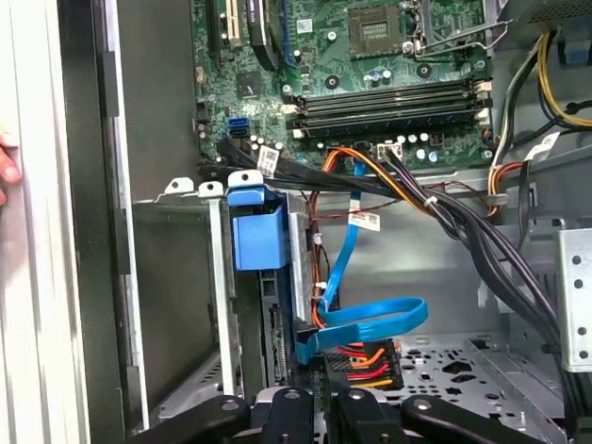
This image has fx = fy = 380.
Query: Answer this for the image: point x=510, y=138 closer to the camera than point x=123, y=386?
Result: Nope.
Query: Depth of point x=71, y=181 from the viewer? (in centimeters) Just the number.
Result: 17.7
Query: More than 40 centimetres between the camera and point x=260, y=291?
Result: Nope.
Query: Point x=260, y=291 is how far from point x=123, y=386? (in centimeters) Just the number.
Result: 7.9
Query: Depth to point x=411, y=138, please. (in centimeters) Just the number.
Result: 29.9
